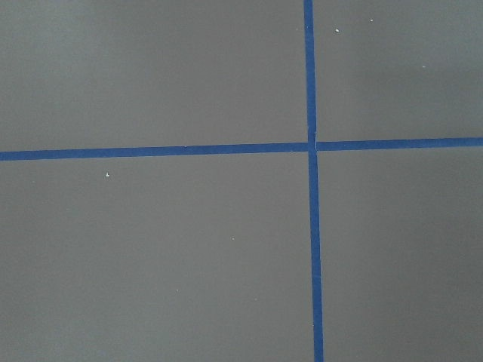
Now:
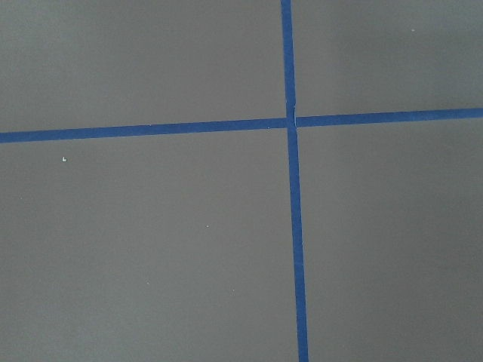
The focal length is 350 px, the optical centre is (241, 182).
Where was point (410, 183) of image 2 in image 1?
[420, 205]
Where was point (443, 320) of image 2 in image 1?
[452, 334]
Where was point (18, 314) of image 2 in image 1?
[58, 315]
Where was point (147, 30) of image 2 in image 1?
[185, 62]
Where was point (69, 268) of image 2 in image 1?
[107, 274]
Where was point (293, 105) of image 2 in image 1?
[314, 132]
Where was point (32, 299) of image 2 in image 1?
[71, 301]
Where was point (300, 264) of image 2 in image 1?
[318, 277]
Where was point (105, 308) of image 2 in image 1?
[137, 311]
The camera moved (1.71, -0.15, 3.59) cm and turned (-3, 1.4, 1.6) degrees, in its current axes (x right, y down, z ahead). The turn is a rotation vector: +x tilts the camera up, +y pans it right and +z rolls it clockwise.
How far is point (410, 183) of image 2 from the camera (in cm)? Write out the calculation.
Same point in image 1: (420, 205)
Lens distortion: small
Corrected for the turn = (420, 205) rotated by (3, -1.4, -1.6) degrees = (409, 182)
Disparity in x = 409 − 410 = -1 px, too small to triangulate
Estimated depth ≈ 35.1 cm
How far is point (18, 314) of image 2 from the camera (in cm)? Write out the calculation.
Same point in image 1: (58, 315)
Lens distortion: small
Corrected for the turn = (58, 315) rotated by (3, -1.4, -1.6) degrees = (54, 301)
Disparity in x = 54 − 18 = 36 px
Pixels from centre = 54 − 241 = -187 px
Depth = (focal length × move right − pixels from centre × move ahead) / disparity = (350 × 1.71 − (-187) × 3.59) / 36 = (598.5 − (-671.33)) / 36 = 1269.83 / 36 = 35.3 cm
